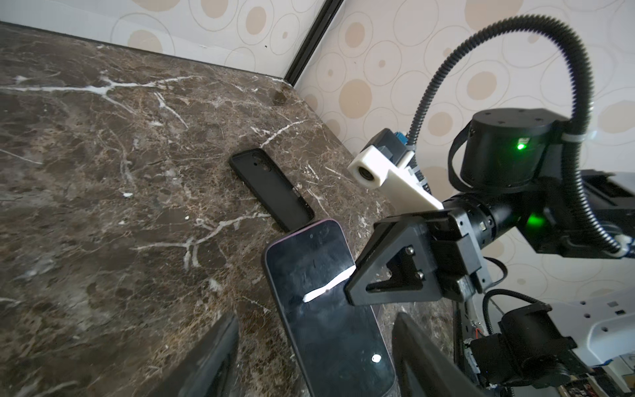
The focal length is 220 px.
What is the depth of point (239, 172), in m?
0.324
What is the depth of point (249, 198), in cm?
31.7
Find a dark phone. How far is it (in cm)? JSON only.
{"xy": [333, 334], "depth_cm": 17.8}
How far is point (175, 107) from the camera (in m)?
0.333
